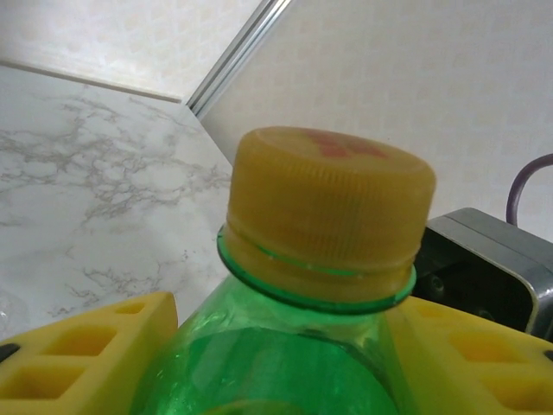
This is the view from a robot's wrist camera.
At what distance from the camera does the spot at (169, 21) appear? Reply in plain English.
0.587 m or so.

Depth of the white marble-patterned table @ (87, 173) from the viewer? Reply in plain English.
Maybe 0.444 m.

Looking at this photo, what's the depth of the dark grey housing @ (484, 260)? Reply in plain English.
Estimated at 0.100 m.

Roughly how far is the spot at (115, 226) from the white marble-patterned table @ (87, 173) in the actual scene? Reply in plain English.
Around 0.088 m.

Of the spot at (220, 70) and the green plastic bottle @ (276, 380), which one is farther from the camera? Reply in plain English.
The spot at (220, 70) sits farther back.

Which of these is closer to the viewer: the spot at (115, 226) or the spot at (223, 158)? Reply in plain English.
the spot at (115, 226)

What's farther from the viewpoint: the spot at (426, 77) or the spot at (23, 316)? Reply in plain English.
The spot at (426, 77).

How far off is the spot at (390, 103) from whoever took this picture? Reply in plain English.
Roughly 0.629 m from the viewpoint.

